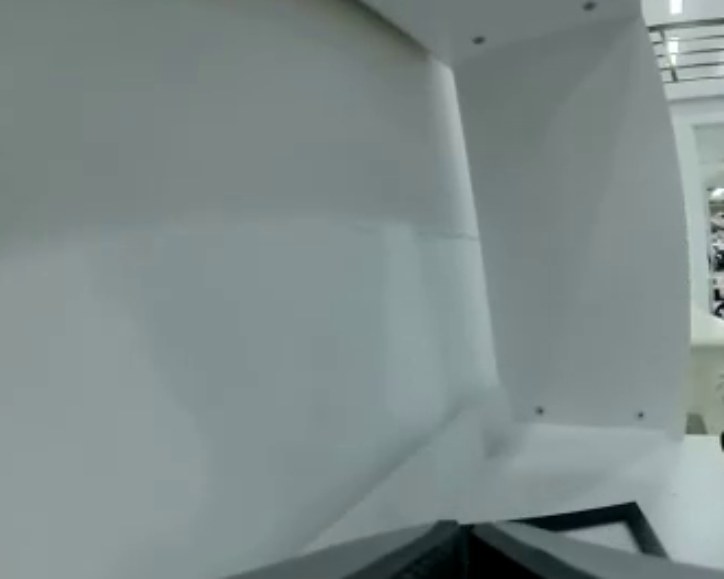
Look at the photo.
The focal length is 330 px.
Q: At what distance from the camera does pixel (284, 218) appear (centimetres)? A rough figure will do. Reply in plain English.
A: Pixel (284, 218) sits about 23 cm away.
Q: I want to know how far pixel (665, 472) is from the camera. Report lengths in centimetres. A rough figure will do. Reply in plain English.
A: Estimated at 19 cm.
Q: In terms of distance from the camera, by what margin does pixel (663, 159) exceed pixel (205, 417) (centimetres)? A rough figure will do. Reply in plain English.
A: 8 cm more distance.
